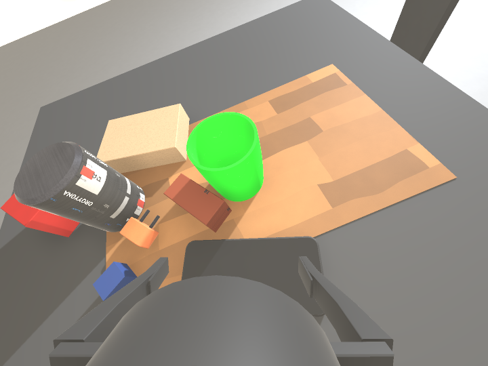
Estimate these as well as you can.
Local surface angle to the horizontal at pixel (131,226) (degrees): 0
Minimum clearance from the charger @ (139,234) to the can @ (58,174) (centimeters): 0.5
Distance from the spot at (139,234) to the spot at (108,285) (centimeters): 6.1
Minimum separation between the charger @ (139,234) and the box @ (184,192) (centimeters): 2.5
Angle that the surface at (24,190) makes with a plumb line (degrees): 90
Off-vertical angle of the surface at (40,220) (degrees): 0
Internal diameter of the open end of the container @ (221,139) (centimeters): 6.9
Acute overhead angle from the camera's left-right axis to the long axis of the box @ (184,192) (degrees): 36
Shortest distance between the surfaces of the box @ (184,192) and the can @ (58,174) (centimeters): 4.7
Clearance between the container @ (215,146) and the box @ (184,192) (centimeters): 0.6
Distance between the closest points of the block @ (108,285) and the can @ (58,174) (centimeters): 4.6
